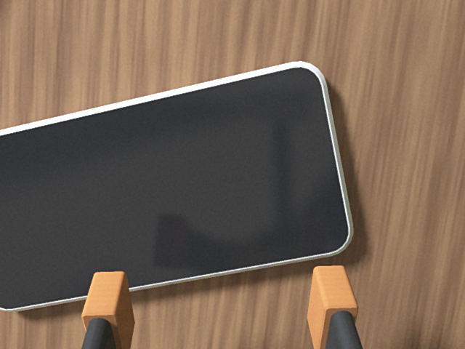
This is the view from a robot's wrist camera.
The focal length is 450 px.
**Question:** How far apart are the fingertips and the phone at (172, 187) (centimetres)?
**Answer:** Roughly 4.5 cm.

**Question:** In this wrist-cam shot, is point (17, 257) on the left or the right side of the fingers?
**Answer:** From what I can see, left.

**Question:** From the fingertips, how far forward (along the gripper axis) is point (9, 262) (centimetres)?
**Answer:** Point (9, 262): 3.5 cm.

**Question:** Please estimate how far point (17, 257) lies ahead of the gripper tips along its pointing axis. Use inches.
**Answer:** Approx. 1.4 in.

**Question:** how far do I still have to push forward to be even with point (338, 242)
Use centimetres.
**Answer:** That'd be 2.4 cm.

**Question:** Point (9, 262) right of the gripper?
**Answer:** No

